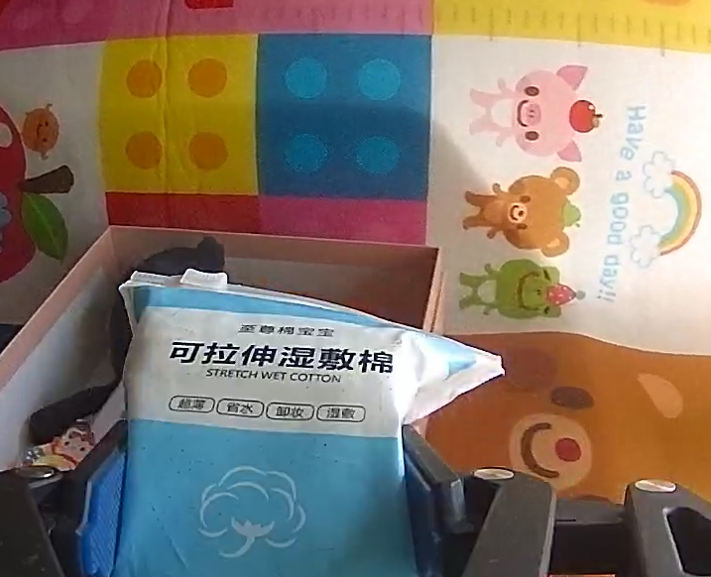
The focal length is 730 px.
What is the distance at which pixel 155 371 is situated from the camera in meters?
0.119

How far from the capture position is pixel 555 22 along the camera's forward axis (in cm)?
38.9

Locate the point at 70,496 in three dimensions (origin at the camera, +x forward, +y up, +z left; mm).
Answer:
(92, -29, 38)

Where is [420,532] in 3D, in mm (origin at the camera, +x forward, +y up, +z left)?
(108, -37, -10)

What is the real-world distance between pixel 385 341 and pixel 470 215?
318mm

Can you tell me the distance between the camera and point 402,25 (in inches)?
15.72

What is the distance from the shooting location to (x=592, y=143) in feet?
1.327

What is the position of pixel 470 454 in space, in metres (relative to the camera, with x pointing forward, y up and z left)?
(0.354, -0.081, -0.057)

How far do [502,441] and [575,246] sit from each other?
14.1 cm

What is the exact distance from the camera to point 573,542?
0.091m

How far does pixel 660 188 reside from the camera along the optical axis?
41.3 cm

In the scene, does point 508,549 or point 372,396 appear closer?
point 508,549

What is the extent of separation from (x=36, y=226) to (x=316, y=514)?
1.335 ft

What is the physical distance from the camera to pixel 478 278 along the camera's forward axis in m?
0.452

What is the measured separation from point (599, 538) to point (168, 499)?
2.48 inches

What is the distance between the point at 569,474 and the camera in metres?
0.337

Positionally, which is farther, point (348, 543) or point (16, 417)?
point (16, 417)

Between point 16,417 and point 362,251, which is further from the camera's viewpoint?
point 362,251

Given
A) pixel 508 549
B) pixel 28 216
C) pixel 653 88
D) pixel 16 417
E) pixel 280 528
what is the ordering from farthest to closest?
1. pixel 28 216
2. pixel 653 88
3. pixel 16 417
4. pixel 280 528
5. pixel 508 549

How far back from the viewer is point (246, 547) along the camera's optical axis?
0.344 feet

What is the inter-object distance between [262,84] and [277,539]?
1.137 ft

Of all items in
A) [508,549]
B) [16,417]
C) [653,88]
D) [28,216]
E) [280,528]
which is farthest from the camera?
[28,216]

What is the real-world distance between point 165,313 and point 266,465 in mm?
33
